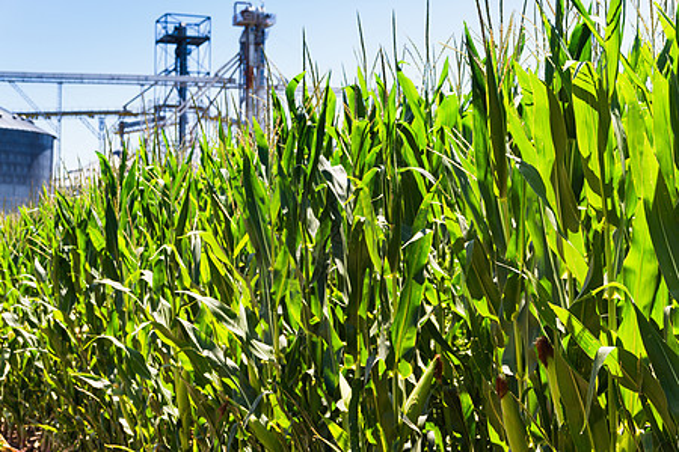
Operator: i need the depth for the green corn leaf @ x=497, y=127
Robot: About 11.9 feet
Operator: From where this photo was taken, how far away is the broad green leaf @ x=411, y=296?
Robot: About 13.2 feet
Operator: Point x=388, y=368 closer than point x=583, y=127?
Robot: Nope
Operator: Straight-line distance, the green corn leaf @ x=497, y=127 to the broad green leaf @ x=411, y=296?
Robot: About 2.5 feet
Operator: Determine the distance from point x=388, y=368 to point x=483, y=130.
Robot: About 3.4 feet
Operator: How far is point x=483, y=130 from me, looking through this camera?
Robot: About 12.2 feet
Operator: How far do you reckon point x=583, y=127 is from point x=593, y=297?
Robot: About 1.8 feet
